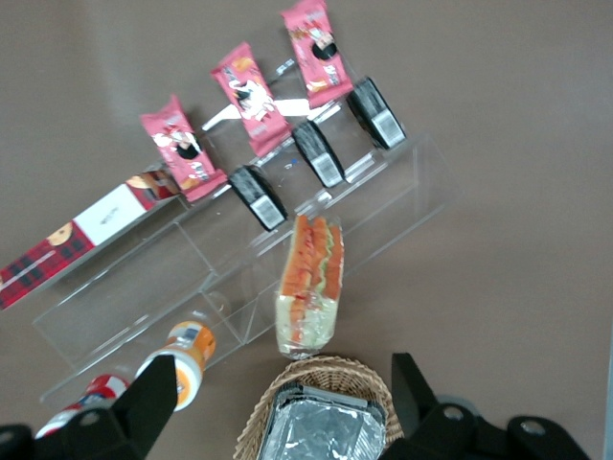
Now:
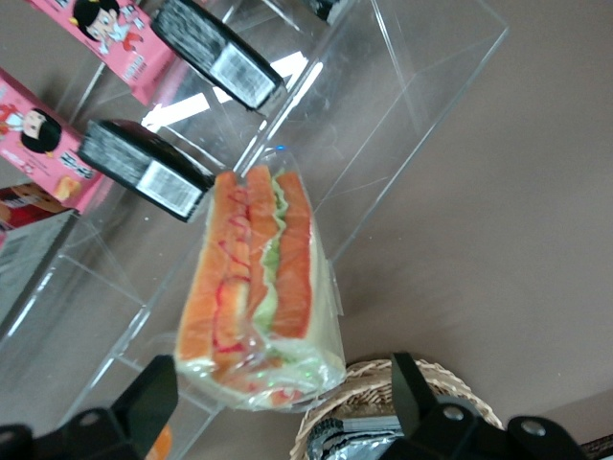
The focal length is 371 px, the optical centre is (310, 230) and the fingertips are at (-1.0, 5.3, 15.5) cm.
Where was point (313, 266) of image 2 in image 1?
[340, 276]
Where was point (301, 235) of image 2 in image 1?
[337, 260]
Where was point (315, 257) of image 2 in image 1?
[342, 272]
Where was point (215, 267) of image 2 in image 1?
[298, 263]
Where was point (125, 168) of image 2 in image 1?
[249, 194]
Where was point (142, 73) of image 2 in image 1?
[262, 134]
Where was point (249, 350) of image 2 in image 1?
[311, 299]
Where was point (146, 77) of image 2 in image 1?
[263, 137]
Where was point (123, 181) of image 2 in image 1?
[244, 200]
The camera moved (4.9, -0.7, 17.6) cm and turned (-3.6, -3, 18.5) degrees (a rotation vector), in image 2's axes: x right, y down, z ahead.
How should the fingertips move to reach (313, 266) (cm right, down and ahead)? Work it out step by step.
Match in image 1: (340, 276)
Lens distortion: small
With the camera's turn undone = (340, 276) rotated by (3.6, 3, -18.5) degrees = (369, 238)
Shift in x = 369 - 313 = 56 px
Pixels from centre = 369 - 310 = 59 px
Depth = (focal length * move right - pixels from centre * move ahead) / shift = (371 * 4.9 - 59 * 17.6) / 56 = (1817.9 - 1038.4) / 56 = 779.5 / 56 = 13.9 cm
Right of the camera = (x - centre x) * depth / focal length = (313 - 310) * 13.9 / 371 = 0.1 cm
Down from the camera = (y - centre y) * depth / focal length = (266 - 230) * 13.9 / 371 = 1.3 cm
Offset = (right, down, depth) - fingertips = (0.1, 1.3, 13.9) - (-1.0, 5.3, 15.5) = (1.1, -4.0, -1.6) cm
Between the fingers? no
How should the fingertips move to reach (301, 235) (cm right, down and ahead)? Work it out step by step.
Match in image 1: (337, 260)
Lens distortion: small
With the camera's turn undone = (337, 260) rotated by (3.6, 3, -18.5) degrees = (361, 224)
Shift in x = 361 - 301 = 60 px
Pixels from centre = 361 - 310 = 51 px
Depth = (focal length * move right - pixels from centre * move ahead) / shift = (371 * 4.9 - 51 * 17.6) / 60 = (1817.9 - 897.6) / 60 = 920.3 / 60 = 15.3 cm
Right of the camera = (x - centre x) * depth / focal length = (301 - 310) * 15.3 / 371 = -0.4 cm
Down from the camera = (y - centre y) * depth / focal length = (235 - 230) * 15.3 / 371 = 0.2 cm
Offset = (right, down, depth) - fingertips = (-0.4, 0.2, 15.3) - (-1.0, 5.3, 15.5) = (0.6, -5.1, -0.2) cm
Between the fingers? no
